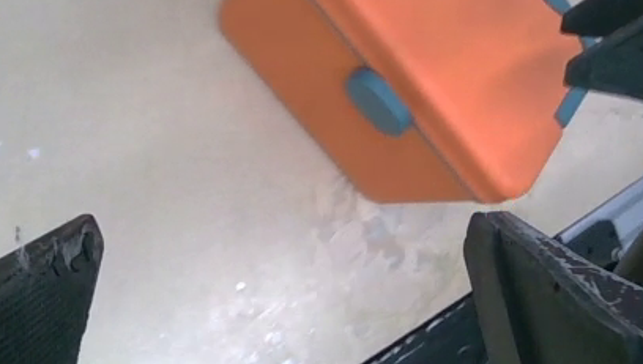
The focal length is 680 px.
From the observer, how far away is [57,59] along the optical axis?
0.43 metres

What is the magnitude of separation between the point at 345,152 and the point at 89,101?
18.4 centimetres

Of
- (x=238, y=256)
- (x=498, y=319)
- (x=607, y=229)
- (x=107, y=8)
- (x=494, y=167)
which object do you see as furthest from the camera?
(x=607, y=229)

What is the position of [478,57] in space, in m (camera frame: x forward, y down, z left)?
(0.411, -0.077, -0.097)

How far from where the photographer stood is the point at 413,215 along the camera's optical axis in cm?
57.2

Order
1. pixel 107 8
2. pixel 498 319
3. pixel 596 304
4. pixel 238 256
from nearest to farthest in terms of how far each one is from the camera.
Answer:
pixel 596 304
pixel 498 319
pixel 107 8
pixel 238 256

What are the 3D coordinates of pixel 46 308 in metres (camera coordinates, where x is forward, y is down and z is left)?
(0.120, 0.021, 0.048)

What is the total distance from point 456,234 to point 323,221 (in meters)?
0.14

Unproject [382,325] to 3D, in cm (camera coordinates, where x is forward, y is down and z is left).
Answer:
(54.9, 11.2, -4.8)

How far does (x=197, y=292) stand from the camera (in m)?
0.47

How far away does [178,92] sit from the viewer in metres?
0.47

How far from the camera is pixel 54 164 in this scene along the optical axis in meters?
0.43

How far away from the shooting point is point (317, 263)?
522 mm

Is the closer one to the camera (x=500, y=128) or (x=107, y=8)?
(x=500, y=128)

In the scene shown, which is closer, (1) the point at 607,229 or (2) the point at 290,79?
(2) the point at 290,79

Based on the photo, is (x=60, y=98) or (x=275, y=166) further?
(x=275, y=166)

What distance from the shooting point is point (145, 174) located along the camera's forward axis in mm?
458

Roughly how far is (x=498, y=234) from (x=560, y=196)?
0.57m

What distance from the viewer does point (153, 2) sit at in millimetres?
467

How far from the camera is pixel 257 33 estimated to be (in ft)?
1.49

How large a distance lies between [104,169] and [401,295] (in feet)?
0.84

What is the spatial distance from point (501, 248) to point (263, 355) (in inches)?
14.96
